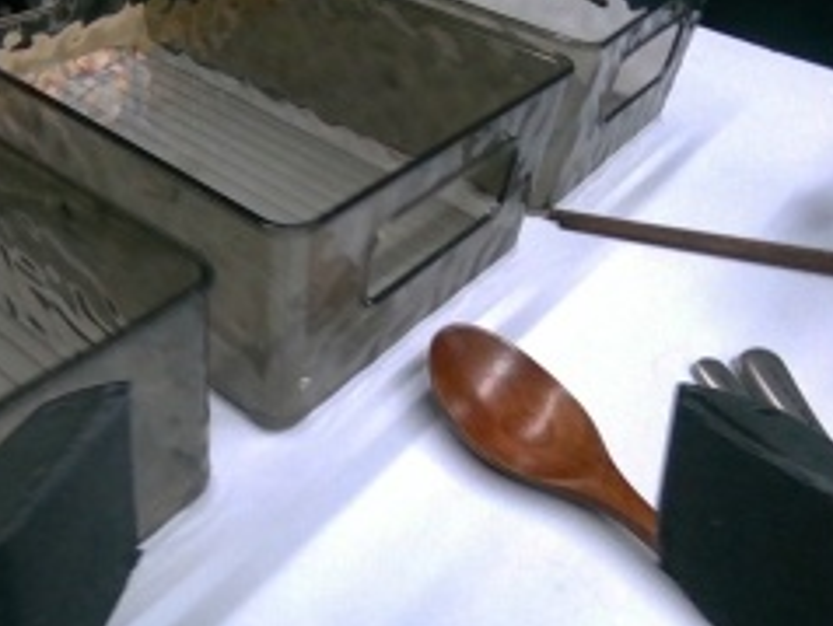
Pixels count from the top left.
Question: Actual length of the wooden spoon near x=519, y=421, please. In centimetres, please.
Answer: Around 8.7 centimetres, longest side.

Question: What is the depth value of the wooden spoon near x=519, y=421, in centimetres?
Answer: Approximately 23.0 centimetres.

